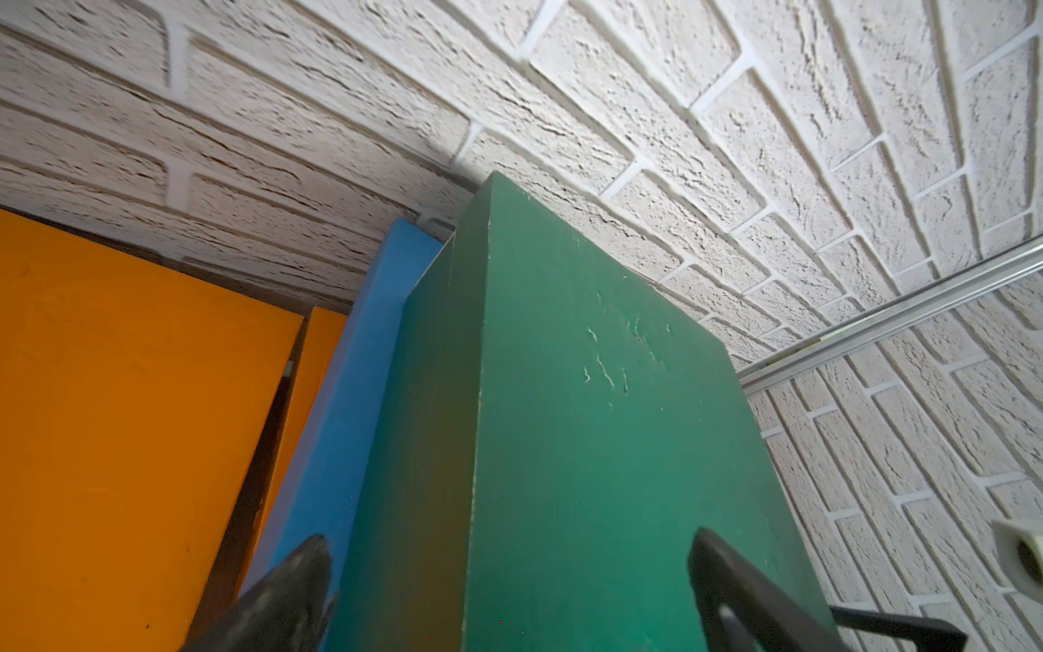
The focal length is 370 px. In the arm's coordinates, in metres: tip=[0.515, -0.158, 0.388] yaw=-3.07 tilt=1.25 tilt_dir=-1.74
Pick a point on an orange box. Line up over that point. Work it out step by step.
Orange box: pixel (143, 358)
Going straight down, the gripper lands at: (483, 554)
Error right in the picture ~ -0.157 m
Error up in the picture ~ 0.140 m
Picture right, in the arm's axes = (cos(yaw), sin(yaw)) = (cos(-3.07), sin(-3.07)) = (-0.997, -0.072)
Picture up, in the arm's axes = (-sin(yaw), cos(yaw)) = (0.072, -0.997)
Move = error right * picture right + error up * picture up = -0.157 * (-0.997, -0.072) + 0.140 * (0.072, -0.997) = (0.167, -0.128) m
Goal = tip + move = (0.515, -0.158) + (0.167, -0.128) = (0.682, -0.286) m
Length of the move = sqrt(0.167**2 + (-0.128)**2) = 0.210 m
Lined up to begin with (within 0.02 m)? 0.210 >= 0.02, so no
